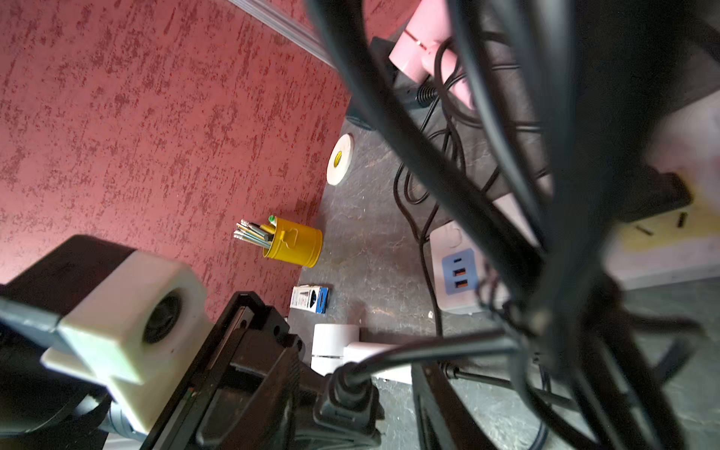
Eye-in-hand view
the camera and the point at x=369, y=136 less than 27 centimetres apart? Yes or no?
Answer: no
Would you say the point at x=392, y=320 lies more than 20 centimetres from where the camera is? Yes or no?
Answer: yes
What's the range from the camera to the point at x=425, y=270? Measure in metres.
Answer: about 0.302 metres
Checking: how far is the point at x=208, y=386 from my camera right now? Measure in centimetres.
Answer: about 12.7 centimetres
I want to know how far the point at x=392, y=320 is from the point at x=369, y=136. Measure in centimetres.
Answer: about 35.2 centimetres
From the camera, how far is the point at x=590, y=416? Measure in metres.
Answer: about 0.065 metres
